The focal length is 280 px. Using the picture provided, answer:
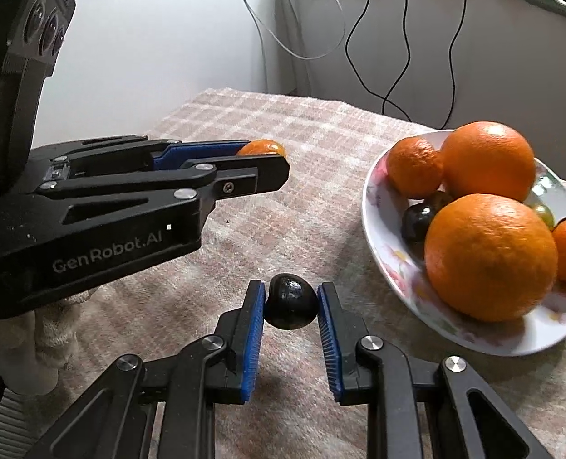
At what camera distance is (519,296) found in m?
0.081

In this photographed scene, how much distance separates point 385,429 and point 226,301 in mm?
138

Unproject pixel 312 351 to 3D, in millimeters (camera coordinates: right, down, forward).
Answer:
(16, 67, 142)

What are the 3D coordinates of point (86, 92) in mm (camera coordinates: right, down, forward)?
(-271, -184, 279)

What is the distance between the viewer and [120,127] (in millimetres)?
347

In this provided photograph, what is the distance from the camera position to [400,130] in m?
0.256

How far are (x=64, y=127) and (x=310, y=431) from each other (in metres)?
0.421

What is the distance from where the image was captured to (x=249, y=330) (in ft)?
0.284

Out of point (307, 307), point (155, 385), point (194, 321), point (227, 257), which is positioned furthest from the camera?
point (227, 257)

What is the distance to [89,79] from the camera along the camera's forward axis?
0.274 m

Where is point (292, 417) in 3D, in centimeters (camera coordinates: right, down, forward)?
(0.4, 9.5, 11.8)

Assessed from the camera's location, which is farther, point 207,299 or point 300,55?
point 300,55

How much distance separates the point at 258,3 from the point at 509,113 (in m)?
0.542

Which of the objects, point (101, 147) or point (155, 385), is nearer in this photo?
point (155, 385)

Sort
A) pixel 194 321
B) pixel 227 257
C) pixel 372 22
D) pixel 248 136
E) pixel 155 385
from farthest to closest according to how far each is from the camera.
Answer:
pixel 372 22 → pixel 248 136 → pixel 227 257 → pixel 194 321 → pixel 155 385

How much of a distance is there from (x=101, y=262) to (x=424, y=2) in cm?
54.7

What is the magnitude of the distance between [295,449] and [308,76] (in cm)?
68.1

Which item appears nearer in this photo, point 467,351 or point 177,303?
point 467,351

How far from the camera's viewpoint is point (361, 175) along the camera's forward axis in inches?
8.76

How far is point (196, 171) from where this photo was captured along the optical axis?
100mm

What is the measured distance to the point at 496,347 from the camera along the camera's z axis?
0.092m

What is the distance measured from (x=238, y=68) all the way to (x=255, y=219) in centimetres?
41.8

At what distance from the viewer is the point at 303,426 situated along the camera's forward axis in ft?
0.374
